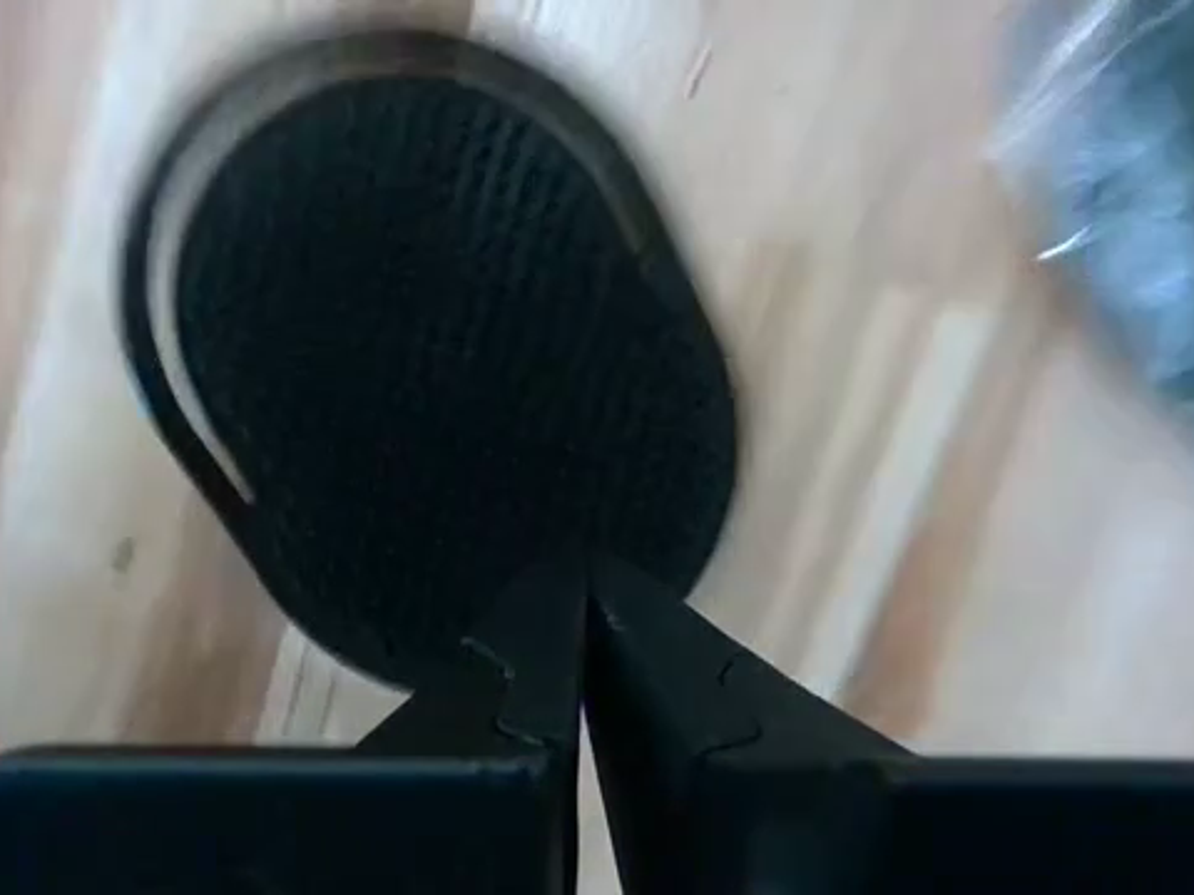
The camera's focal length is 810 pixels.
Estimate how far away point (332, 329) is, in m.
0.12
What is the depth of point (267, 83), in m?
0.11
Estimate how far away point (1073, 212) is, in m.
0.12
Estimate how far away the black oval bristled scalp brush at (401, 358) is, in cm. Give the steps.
Real size ≈ 7.9 cm
Edges: (181, 459), (667, 238)
Size in the image = sqrt((667 - 181)^2 + (459 - 238)^2) = 534 px
Distance from the camera = focal length * real size / size in the image = 810 * 7.9 / 534 = 12.0 cm
